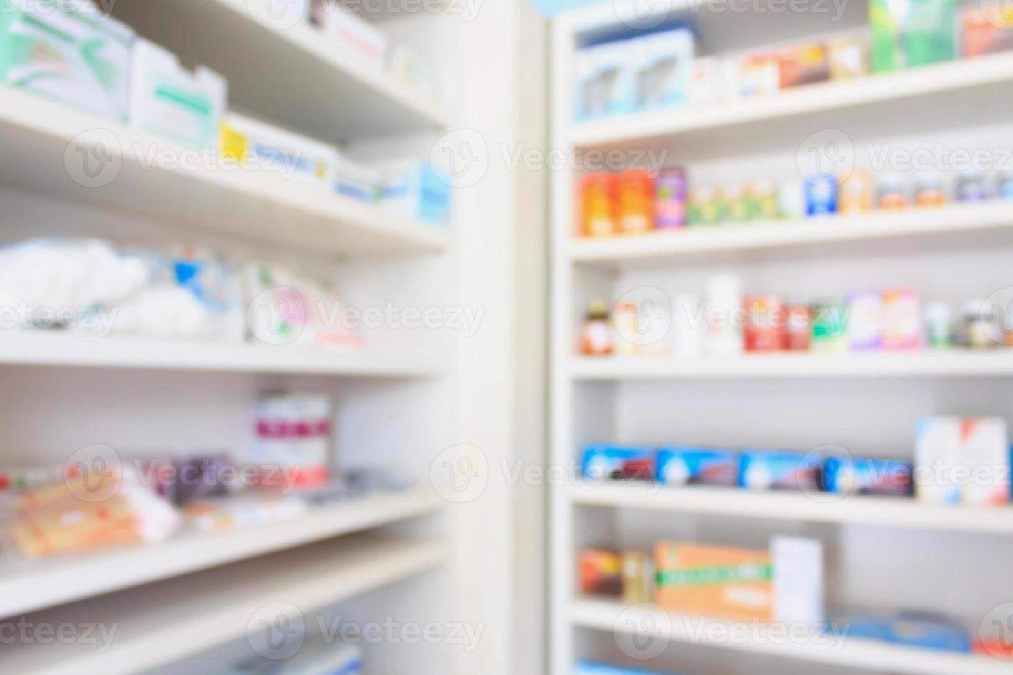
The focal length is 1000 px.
Q: Looking at this photo, what's the depth of the orange medicine box at x=715, y=581? Answer in a sentence.
A: From where the picture was taken, the orange medicine box at x=715, y=581 is about 1.24 m away.
Q: Estimate the camera's range to the white bottle at x=724, y=316. Answer in a sentence.
A: In this image, the depth of the white bottle at x=724, y=316 is roughly 1.26 m.
Q: Report the point-to-point distance between the medicine box at x=278, y=151 and the white bottle at x=724, y=316. Answer in a sentence.
A: The white bottle at x=724, y=316 lies at a distance from the medicine box at x=278, y=151 of about 0.58 m.
